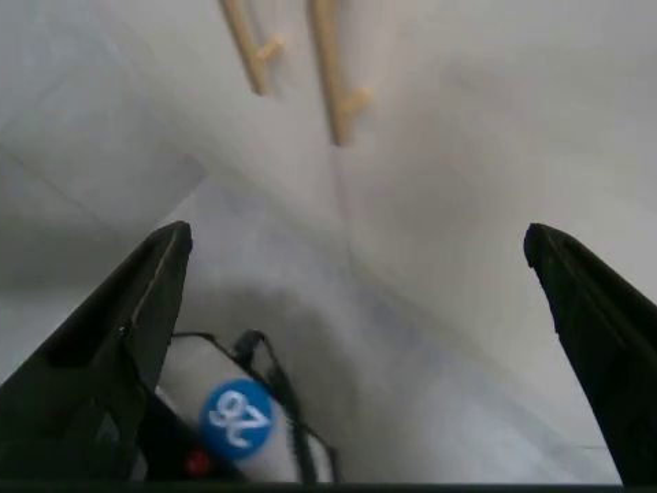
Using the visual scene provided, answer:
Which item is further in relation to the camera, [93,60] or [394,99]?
[93,60]

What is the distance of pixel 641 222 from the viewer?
0.20 metres

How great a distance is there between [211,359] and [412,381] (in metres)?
0.35

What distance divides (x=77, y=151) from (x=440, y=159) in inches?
25.01

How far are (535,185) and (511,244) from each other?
71mm

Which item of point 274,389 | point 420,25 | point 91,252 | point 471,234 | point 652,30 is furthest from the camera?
point 91,252

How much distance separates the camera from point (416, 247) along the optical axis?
16.48 inches

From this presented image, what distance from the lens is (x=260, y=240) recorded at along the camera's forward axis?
902 millimetres

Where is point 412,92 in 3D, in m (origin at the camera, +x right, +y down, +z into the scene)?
(0.046, -0.084, 0.244)

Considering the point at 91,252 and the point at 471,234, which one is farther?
the point at 91,252

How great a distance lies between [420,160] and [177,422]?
488 mm

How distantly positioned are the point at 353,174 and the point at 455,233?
103mm

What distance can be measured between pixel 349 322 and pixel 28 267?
0.56m

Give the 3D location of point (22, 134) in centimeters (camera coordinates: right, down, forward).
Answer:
(-42.9, -15.7, 62.2)

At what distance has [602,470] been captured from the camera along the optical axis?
22.59 inches

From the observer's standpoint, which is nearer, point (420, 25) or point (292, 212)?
point (420, 25)

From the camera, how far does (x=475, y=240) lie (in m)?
0.33

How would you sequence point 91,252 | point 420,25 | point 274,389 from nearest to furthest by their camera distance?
1. point 420,25
2. point 274,389
3. point 91,252

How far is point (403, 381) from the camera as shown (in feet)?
2.54

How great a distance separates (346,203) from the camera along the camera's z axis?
46.1cm

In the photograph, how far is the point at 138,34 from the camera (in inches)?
20.33

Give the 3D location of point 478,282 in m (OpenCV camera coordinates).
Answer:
(0.128, 0.031, 0.383)

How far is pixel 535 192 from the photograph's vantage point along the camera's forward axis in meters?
0.24
